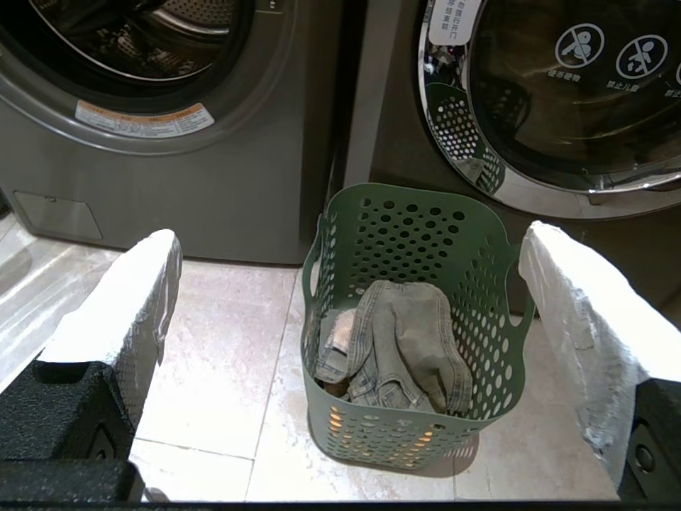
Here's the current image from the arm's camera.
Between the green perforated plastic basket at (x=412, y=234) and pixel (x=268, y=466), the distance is 471 mm.
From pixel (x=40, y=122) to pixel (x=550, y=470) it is 1070 mm.
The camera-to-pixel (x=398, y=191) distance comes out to 782 mm.
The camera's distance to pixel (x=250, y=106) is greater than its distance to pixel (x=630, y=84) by 116 mm.
